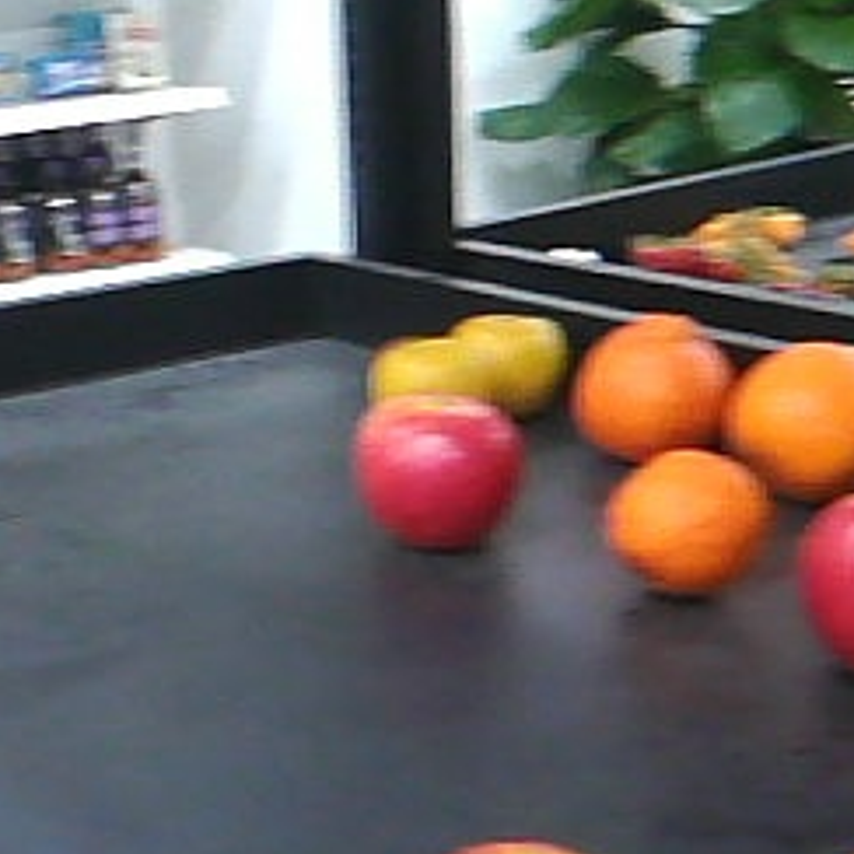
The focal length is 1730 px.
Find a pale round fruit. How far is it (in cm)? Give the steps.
Position in the image: (523, 344)
Endpoints: (494, 312), (551, 400)
Apparent size = sqrt((551 - 494)^2 + (400 - 312)^2) = 105 px
Physical size: about 7.5 cm
Depth = focal length * physical size / apparent size = 1730 * 7.5 / 105 = 123.6 cm
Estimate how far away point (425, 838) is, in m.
0.699
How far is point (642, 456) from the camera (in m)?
1.130
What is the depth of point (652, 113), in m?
2.834
